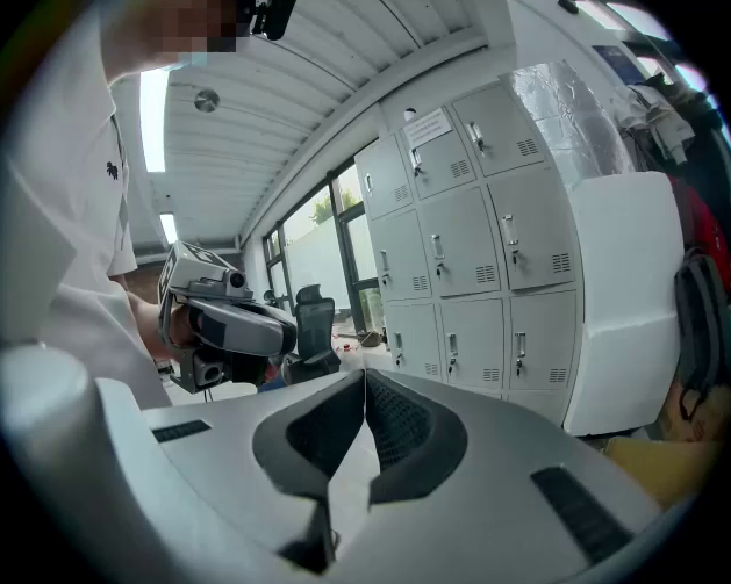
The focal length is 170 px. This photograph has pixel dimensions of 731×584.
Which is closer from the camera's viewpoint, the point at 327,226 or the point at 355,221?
the point at 355,221

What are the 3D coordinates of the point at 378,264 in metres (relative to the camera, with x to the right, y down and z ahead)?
(0.070, -0.153, 0.948)

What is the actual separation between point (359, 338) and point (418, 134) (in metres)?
1.871

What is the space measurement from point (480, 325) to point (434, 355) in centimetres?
28.0

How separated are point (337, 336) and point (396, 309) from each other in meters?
1.649

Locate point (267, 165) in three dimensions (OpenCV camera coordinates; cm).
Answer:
(-133.4, -171.6, 188.5)

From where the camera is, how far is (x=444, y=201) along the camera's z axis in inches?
26.00

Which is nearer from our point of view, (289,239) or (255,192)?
(255,192)

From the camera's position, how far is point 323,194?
2267 millimetres

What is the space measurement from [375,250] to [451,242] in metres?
0.404

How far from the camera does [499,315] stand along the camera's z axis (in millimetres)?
601

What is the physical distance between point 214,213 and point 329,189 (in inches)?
93.77

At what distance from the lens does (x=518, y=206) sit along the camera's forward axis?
0.475 m

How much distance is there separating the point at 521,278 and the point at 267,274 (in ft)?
14.367

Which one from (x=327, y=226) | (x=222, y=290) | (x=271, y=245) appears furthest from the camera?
(x=271, y=245)

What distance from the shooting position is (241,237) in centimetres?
379.4

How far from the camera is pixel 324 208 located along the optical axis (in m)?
2.294

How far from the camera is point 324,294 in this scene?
261.5 centimetres

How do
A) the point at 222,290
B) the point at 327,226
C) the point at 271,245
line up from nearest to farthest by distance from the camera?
1. the point at 222,290
2. the point at 327,226
3. the point at 271,245

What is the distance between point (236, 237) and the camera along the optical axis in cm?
375.9

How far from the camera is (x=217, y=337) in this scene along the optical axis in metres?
0.111

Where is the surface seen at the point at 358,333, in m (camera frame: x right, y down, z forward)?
(-0.082, 0.489, 2.015)

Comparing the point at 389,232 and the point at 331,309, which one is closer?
the point at 389,232
